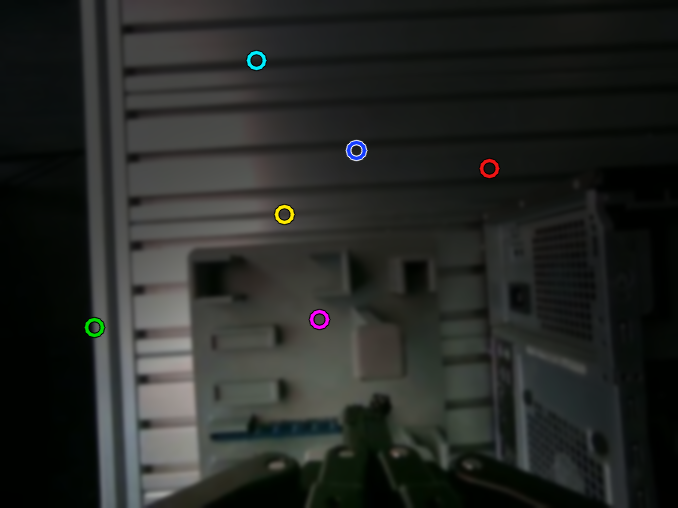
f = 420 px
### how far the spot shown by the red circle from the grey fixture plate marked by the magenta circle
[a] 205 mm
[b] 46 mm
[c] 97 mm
[a] 205 mm

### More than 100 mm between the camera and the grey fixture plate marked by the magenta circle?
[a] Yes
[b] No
[a] Yes

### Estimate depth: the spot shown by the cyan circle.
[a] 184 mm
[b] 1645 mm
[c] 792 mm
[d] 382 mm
[d] 382 mm

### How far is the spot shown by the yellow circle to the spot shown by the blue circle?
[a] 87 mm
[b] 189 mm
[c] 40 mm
[a] 87 mm

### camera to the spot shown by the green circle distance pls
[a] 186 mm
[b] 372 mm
[b] 372 mm

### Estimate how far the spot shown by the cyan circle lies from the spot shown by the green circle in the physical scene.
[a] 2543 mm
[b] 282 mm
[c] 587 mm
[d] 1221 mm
[b] 282 mm

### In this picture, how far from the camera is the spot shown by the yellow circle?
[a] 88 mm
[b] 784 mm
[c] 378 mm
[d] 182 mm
[c] 378 mm

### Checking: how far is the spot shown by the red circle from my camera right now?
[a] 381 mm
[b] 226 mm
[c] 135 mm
[a] 381 mm

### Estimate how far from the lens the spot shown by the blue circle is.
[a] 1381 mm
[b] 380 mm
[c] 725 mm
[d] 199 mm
[b] 380 mm

